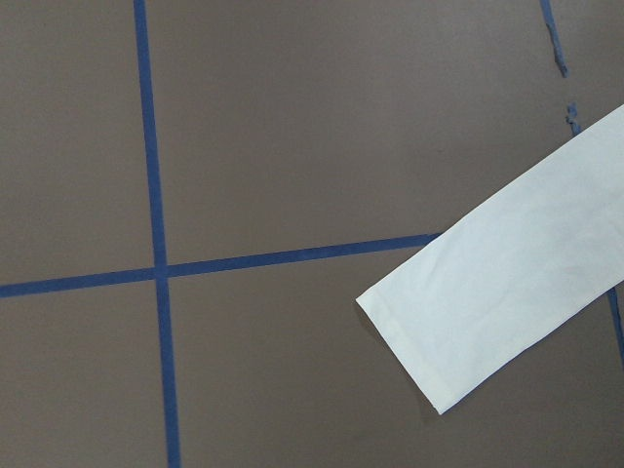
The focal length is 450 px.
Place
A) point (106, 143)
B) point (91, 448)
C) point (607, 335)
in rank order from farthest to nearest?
point (607, 335) → point (106, 143) → point (91, 448)

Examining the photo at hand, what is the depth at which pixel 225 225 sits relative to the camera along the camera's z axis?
0.388 meters

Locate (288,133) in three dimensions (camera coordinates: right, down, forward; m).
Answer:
(-0.022, -0.093, 0.407)

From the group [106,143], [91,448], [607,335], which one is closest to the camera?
[91,448]

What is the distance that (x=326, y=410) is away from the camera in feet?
1.227

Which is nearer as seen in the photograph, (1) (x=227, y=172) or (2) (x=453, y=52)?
(1) (x=227, y=172)

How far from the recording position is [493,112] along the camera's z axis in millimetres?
434

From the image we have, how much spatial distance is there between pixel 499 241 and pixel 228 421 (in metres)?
0.282

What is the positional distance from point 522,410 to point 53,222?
1.400 ft

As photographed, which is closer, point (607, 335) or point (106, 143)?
point (106, 143)

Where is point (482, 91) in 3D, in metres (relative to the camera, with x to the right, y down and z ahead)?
(0.163, -0.140, 0.436)

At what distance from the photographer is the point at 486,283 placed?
15.96 inches

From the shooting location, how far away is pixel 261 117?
40.6 centimetres

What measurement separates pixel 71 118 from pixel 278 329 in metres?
0.251

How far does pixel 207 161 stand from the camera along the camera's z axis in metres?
0.394

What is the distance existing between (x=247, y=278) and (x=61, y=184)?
172 mm

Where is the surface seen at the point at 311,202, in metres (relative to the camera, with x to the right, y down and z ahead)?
(-0.001, -0.030, 0.400)

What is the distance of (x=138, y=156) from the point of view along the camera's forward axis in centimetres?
38.8

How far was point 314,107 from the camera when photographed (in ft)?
1.357

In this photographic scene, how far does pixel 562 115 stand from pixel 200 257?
14.56 inches

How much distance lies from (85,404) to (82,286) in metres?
0.092

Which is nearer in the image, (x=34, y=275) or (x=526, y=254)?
(x=34, y=275)

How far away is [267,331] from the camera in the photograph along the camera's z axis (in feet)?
1.240
